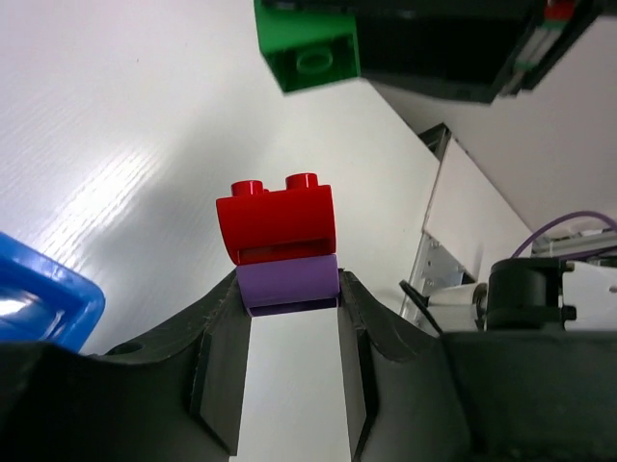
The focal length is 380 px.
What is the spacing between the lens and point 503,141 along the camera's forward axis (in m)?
0.589

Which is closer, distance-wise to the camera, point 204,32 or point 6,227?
point 6,227

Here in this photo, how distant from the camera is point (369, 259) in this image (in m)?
0.445

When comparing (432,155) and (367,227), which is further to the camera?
(432,155)

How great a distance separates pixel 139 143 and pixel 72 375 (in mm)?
306

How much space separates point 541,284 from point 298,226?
0.318m

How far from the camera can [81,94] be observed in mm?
292

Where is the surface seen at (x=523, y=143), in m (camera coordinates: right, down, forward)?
(0.328, -0.136, 0.582)

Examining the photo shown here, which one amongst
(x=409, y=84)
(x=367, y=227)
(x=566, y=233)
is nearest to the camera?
(x=409, y=84)

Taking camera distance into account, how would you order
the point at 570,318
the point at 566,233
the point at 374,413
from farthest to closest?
the point at 566,233, the point at 570,318, the point at 374,413

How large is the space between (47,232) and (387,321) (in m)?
0.262

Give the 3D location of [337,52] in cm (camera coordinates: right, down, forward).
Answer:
(0.9, -6.1, 12.9)

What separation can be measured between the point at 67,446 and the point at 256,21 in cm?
12.4

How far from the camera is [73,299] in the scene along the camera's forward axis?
0.632ft

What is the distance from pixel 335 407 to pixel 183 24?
1.316 feet

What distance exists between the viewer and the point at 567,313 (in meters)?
0.324

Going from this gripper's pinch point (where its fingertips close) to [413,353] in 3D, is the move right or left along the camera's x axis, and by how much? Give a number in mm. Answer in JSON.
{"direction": "right", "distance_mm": 25}

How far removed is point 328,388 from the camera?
0.368 m

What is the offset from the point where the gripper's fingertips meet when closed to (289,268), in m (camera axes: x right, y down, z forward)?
(-0.001, -0.007, -0.026)

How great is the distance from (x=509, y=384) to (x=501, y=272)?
1.273 ft

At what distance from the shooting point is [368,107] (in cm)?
51.3

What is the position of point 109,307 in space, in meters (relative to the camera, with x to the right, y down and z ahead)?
(-0.146, 0.055, 0.271)

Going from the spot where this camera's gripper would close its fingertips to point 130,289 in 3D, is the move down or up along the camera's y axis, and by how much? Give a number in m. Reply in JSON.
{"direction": "down", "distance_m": 0.025}

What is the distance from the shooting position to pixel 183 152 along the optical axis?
333 mm

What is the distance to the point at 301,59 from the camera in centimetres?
12.9

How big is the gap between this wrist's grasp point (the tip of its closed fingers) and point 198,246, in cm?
19.5

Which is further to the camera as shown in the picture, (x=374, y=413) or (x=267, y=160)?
(x=267, y=160)
